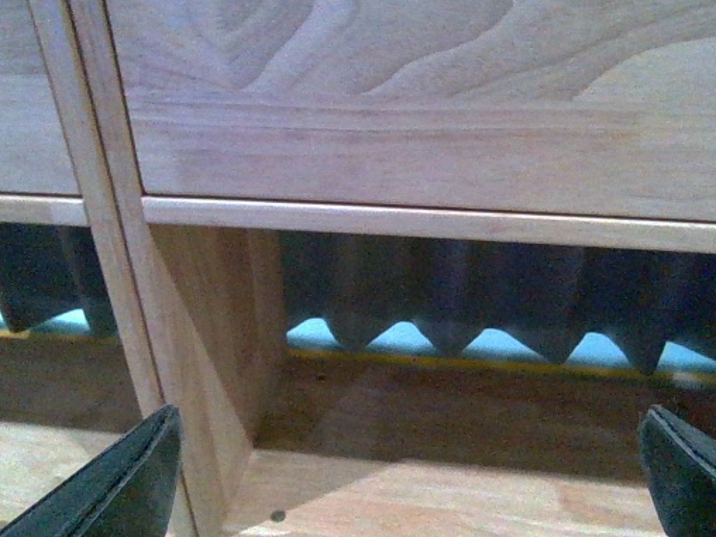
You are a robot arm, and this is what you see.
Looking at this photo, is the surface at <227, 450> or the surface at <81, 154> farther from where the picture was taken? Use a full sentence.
In this photo, of the surface at <227, 450> and the surface at <81, 154>, the more distant one is the surface at <227, 450>.
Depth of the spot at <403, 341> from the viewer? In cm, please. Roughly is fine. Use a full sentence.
The camera is separated from the spot at <403, 341> by 81 centimeters.
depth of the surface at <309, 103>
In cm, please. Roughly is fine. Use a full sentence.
The distance from the camera to the surface at <309, 103> is 31 centimeters.
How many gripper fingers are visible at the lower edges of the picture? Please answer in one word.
Two
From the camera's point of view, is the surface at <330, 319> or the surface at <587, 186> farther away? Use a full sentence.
Looking at the surface at <587, 186> and the surface at <330, 319>, the one further back is the surface at <330, 319>.
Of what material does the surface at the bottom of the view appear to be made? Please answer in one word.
Wood
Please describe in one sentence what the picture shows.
The picture shows a piece of wooden furniture with an open compartment, behind which hangs a dark curtain-like material with a wavy lower edge and light blue visible beneath it, while dark gripper fingers appear in the lower corners.
